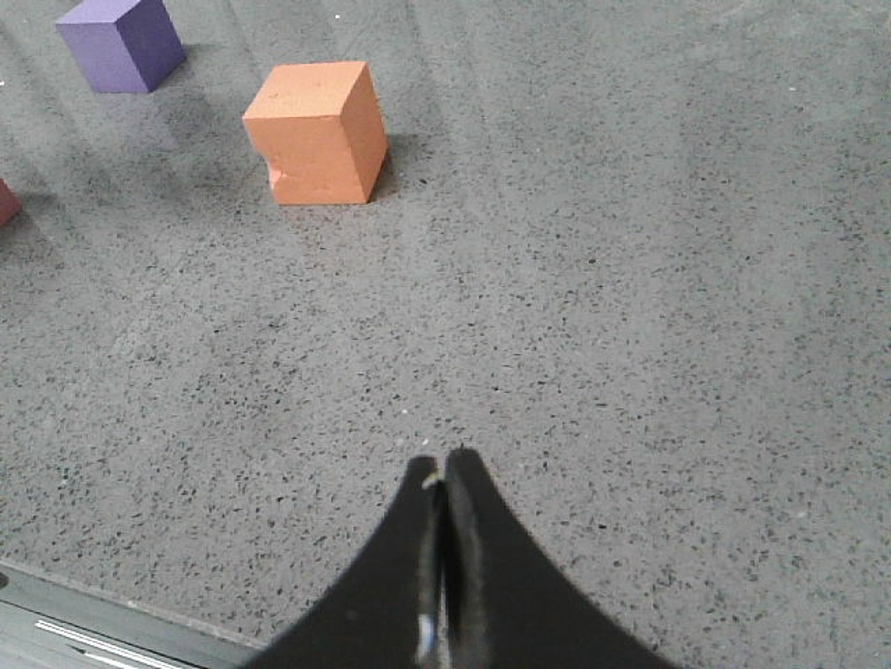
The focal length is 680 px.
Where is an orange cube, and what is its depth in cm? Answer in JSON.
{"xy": [313, 124], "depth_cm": 38.3}
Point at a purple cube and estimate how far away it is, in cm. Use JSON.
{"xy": [125, 45], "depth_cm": 54.2}
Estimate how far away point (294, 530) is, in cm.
27.9
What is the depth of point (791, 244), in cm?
34.2
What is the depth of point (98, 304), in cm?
39.4
